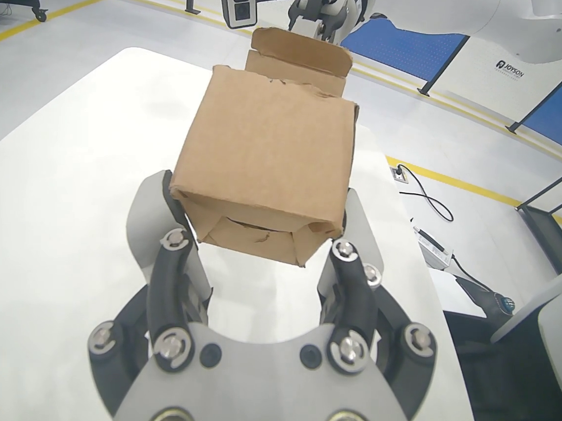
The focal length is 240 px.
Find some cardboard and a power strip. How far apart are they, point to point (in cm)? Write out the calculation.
Cardboard: pixel (260, 180), depth ≈ 8.7 cm
Power strip: pixel (437, 257), depth ≈ 110.4 cm
Difference across the image ≈ 90.6 cm
Depth difference = 110.4 - 8.7 = 101.7 cm
Distance = √(difference across the image² + depth difference²) = √(90.6² + 101.7²) = 136.2 cm
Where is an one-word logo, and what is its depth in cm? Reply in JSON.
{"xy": [509, 70], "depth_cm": 252.4}
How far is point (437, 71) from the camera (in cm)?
274.0
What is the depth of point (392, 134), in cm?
196.9
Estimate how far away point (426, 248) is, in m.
1.121
